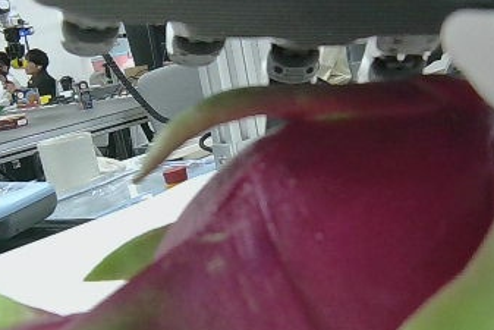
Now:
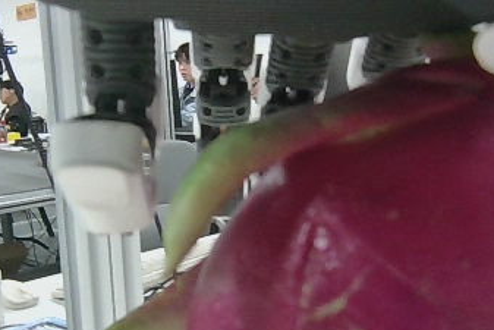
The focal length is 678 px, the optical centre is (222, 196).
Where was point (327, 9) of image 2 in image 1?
on the gripper
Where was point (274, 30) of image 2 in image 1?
on the gripper
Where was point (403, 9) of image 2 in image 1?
on the gripper
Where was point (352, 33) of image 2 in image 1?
on the gripper
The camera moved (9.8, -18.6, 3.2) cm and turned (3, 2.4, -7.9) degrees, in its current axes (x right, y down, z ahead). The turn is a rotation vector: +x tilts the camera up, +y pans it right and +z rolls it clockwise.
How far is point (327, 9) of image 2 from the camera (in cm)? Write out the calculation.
Match in image 1: it moves with the camera, so can't triangulate
Depth ~ 8.7 cm
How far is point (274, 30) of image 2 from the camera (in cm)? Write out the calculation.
Match in image 1: it moves with the camera, so can't triangulate
Depth ~ 9.2 cm
